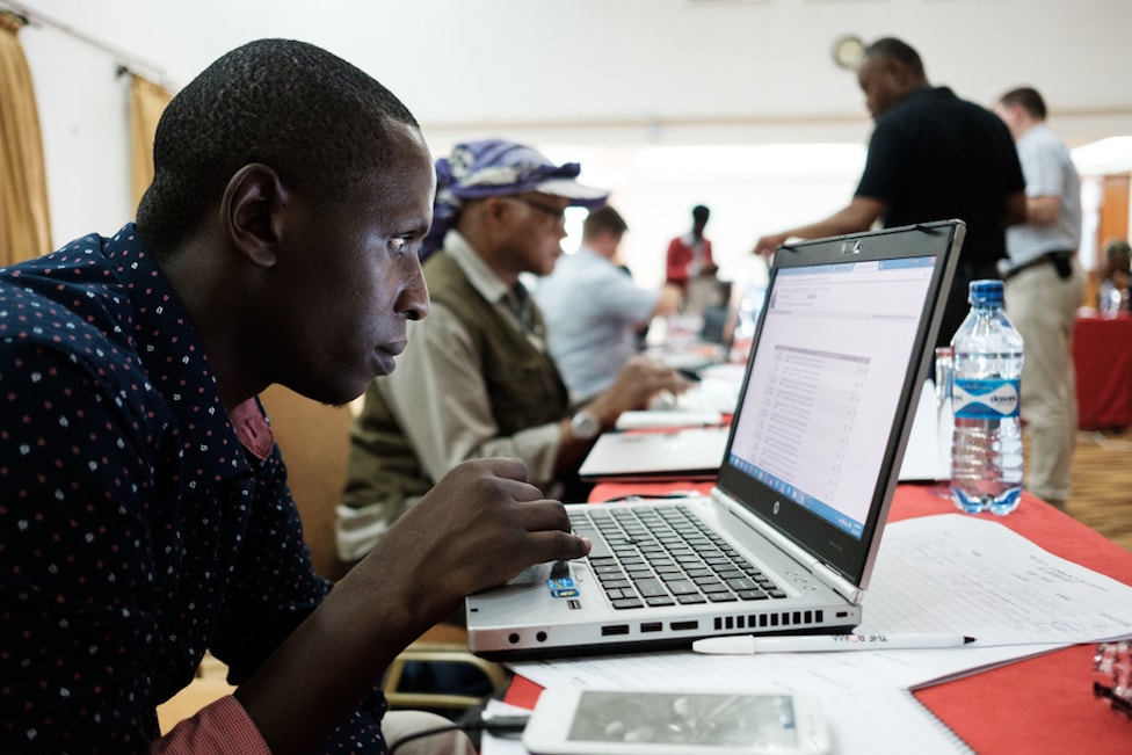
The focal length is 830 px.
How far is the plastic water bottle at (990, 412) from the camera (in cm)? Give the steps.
Edges: (987, 280), (986, 512)
Real size across the line of sight ≈ 31.1 cm
Apparent size = √((987 - 986)² + (512 - 280)²) = 232 px
Distance = focal length · real size / apparent size = 830 · 31.1 / 232 = 111.3 cm
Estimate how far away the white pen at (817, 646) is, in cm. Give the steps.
Edges: (692, 646), (973, 642)
Real size across the line of sight ≈ 21.1 cm
Apparent size = √((973 - 692)² + (646 - 642)²) = 281 px
Distance = focal length · real size / apparent size = 830 · 21.1 / 281 = 62.3 cm
